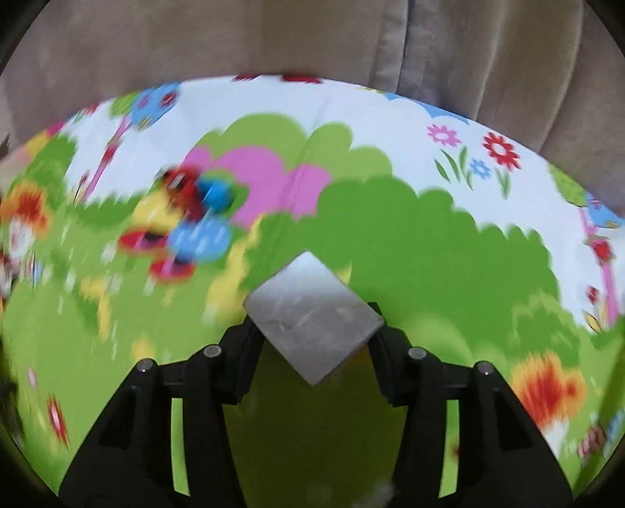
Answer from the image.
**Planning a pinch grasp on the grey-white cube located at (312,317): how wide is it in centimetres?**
approx. 3.9 centimetres

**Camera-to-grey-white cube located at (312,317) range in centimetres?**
approx. 7.8 centimetres

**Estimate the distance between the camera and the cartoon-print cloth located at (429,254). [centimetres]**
approx. 14.1 centimetres

